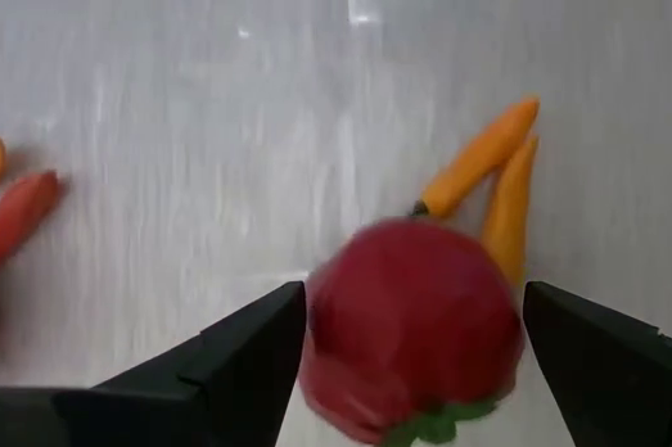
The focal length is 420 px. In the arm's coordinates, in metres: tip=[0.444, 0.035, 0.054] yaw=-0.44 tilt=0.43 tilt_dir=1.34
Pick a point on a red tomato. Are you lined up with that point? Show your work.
Red tomato: at (413, 326)
Spot straight below the gripper: (418, 307)
Offset right in the image ≈ -0.001 m
Offset up in the image ≈ -0.003 m
Image right, in the arm's axes = (cos(yaw), sin(yaw)) = (cos(-0.44), sin(-0.44)) = (0.905, -0.426)
Image up, in the arm's axes = (-sin(yaw), cos(yaw)) = (0.426, 0.905)
Move = offset right × image right + offset up × image up = -0.001 × (0.905, -0.426) + (-0.003) × (0.426, 0.905) = (-0.002, -0.002) m
New position = tip + move = (0.444, 0.035) + (-0.002, -0.002) = (0.442, 0.033) m
Length of the move = √((-0.002)² + (-0.002)²) = 0.003 m
Lined up (within 0.02 m)? 0.003 < 0.02, so yes
